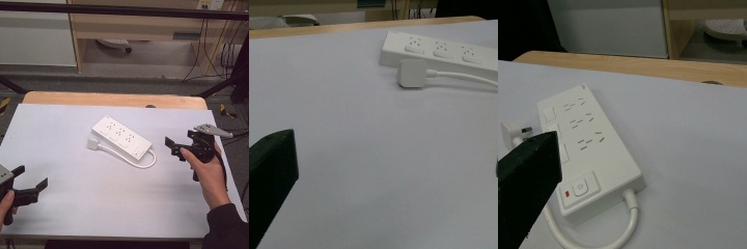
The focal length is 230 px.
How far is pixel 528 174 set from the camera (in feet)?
0.244

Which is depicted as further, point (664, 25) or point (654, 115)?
point (664, 25)

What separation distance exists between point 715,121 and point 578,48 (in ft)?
5.428

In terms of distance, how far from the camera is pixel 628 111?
1.108 ft

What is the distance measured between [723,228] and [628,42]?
59.03 inches

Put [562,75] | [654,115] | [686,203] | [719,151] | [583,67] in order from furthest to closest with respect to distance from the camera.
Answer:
[583,67], [562,75], [654,115], [719,151], [686,203]

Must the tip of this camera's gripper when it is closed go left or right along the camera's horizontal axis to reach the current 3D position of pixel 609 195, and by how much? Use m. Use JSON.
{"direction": "left", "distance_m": 0.030}

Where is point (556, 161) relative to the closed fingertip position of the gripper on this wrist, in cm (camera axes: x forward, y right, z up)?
(-1.9, -4.4, -0.8)

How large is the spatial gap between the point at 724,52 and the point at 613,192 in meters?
1.613

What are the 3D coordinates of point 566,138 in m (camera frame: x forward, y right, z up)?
(0.285, -0.068, -0.017)

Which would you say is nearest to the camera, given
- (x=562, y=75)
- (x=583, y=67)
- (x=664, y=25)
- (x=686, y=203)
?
(x=686, y=203)

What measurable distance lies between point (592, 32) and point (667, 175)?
156.6 centimetres

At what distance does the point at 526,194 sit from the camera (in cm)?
7.2

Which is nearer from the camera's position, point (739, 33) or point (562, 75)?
point (562, 75)

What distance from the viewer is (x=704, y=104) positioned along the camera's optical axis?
309 millimetres

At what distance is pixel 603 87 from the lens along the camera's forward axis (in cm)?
40.2

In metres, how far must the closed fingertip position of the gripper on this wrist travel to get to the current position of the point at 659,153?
0.159

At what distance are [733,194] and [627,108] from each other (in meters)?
0.192

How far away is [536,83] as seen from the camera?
0.471 m

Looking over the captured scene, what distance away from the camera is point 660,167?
0.251 meters

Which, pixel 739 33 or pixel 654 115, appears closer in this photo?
pixel 654 115

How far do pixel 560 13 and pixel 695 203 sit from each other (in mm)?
1725

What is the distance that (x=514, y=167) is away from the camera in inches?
2.74

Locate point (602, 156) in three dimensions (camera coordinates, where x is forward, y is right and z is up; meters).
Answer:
(0.250, -0.022, -0.035)

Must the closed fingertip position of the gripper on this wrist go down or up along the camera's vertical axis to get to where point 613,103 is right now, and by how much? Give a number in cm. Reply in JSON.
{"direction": "up", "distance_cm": 4.0}

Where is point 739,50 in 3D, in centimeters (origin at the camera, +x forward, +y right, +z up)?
(151.5, 82.0, 52.1)

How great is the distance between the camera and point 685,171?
9.39 inches
